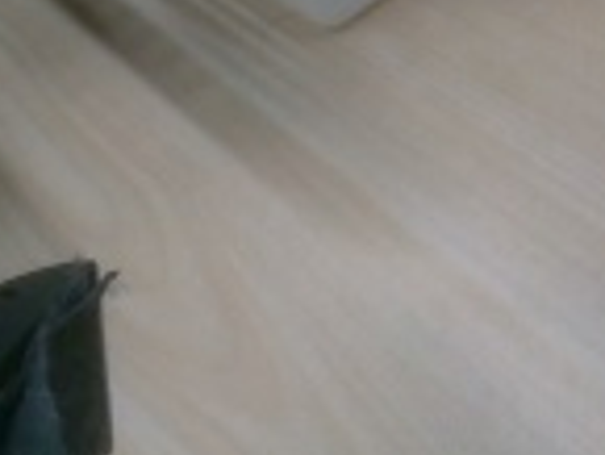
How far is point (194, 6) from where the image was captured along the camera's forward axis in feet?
0.868

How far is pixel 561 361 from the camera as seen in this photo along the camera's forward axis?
16.5 centimetres

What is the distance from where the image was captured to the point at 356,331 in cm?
18.2

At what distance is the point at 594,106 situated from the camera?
0.655 feet

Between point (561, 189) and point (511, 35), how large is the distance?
0.051 meters

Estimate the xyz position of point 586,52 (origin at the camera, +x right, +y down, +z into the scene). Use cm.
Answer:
(6.7, -4.1, 21.0)

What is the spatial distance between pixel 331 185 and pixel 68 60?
0.102 meters

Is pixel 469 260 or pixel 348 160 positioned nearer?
pixel 469 260

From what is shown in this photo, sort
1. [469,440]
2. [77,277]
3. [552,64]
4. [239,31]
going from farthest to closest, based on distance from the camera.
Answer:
[239,31]
[552,64]
[469,440]
[77,277]

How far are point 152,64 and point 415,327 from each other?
4.64 inches

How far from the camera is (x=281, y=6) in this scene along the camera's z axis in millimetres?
253

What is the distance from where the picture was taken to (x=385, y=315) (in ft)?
0.598

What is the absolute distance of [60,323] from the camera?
8.5 cm

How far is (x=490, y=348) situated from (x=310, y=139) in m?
0.073

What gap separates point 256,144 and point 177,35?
0.055 metres

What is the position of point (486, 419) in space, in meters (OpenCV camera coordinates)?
(0.033, 0.035, 0.162)

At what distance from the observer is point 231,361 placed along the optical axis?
18.6 centimetres

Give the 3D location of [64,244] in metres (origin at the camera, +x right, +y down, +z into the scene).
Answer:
(-0.057, 0.004, 0.221)

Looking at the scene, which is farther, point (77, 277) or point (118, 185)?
point (118, 185)

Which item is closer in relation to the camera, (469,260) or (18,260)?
(469,260)

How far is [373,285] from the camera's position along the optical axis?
18.7cm

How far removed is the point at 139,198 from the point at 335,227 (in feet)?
0.173

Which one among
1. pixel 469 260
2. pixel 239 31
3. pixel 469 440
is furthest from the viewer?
pixel 239 31
